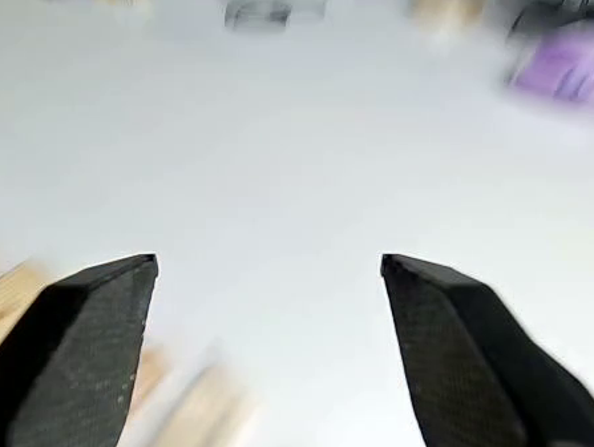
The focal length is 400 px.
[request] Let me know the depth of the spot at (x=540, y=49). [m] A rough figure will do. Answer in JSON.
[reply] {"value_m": 0.52}
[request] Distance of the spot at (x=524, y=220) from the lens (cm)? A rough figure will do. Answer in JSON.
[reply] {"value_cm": 39}
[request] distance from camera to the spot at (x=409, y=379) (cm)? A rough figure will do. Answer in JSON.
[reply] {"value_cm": 9}
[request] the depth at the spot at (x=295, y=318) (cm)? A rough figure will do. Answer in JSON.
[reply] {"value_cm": 30}
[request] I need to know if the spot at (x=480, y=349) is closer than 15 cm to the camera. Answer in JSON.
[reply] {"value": true}
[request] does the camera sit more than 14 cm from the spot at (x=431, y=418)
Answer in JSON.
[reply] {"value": false}
